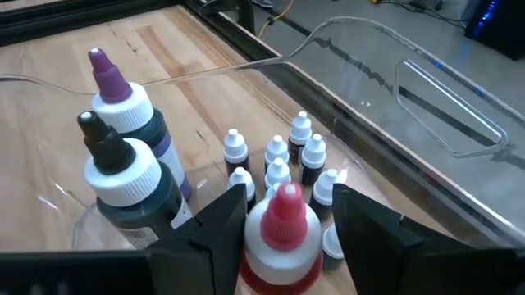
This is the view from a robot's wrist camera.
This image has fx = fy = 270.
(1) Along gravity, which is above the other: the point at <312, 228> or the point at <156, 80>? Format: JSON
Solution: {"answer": "point at <312, 228>"}
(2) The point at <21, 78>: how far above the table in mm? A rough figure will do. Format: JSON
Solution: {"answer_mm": 0}
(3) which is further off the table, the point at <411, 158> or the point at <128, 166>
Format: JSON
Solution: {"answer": "point at <128, 166>"}
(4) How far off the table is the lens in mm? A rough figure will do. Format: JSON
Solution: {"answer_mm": 185}
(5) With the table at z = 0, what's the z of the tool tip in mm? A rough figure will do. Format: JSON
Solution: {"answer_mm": 90}
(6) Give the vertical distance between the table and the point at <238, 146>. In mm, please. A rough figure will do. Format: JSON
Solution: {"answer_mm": 42}
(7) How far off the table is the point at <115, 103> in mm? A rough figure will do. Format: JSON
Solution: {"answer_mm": 99}
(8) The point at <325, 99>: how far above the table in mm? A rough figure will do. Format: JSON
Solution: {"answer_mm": 17}
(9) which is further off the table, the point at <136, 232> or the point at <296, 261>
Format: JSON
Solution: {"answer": "point at <296, 261>"}
